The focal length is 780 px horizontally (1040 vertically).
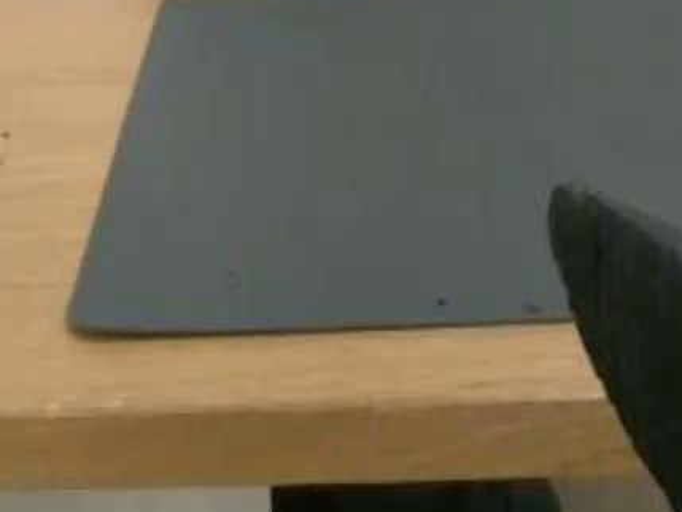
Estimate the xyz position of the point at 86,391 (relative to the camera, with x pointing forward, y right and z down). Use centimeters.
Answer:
(24.3, -8.2, 3.3)

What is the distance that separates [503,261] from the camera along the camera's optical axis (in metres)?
0.297

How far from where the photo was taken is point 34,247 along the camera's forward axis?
11.99 inches

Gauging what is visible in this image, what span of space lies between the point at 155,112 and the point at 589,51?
24.4 cm

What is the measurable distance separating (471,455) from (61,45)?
0.378 meters

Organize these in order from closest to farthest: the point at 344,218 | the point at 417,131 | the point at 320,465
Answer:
the point at 320,465, the point at 344,218, the point at 417,131

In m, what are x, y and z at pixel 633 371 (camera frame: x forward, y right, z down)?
(0.117, 0.039, 0.012)

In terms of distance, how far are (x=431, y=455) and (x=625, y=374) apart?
141mm

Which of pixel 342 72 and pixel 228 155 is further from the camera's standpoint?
pixel 342 72

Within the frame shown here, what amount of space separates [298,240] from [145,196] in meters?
0.076

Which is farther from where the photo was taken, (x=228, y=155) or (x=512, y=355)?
(x=228, y=155)

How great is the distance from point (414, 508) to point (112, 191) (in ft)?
3.411

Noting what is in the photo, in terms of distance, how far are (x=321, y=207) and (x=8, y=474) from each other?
0.485ft

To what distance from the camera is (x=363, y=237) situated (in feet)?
1.007

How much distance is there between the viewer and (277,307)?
272mm

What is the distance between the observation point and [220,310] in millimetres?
270

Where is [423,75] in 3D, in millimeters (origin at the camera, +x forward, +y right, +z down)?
(435, 44, -75)

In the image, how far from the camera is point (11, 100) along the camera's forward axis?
42.8 cm

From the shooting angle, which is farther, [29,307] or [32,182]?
[32,182]

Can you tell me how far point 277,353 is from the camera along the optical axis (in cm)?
25.9

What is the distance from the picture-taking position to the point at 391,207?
1.062ft

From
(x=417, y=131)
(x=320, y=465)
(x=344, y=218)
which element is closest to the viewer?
(x=320, y=465)

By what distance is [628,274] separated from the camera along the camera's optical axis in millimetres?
116
